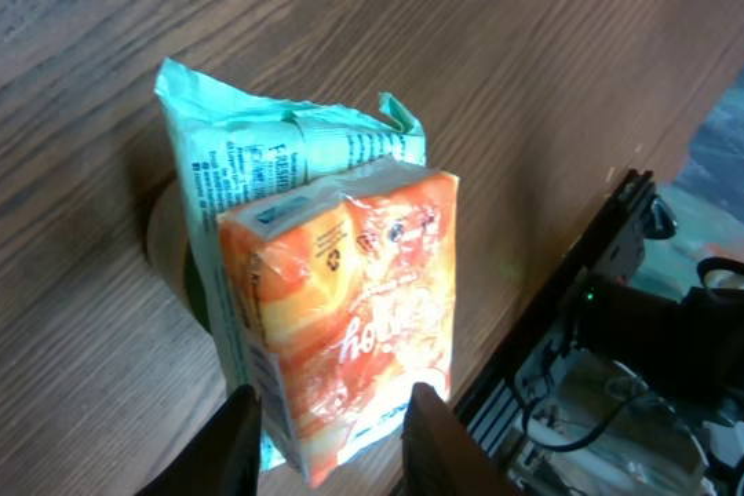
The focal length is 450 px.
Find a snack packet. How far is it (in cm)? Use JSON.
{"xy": [341, 247], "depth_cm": 9.5}
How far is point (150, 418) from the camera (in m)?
0.23
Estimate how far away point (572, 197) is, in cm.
39.3
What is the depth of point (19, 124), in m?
0.17
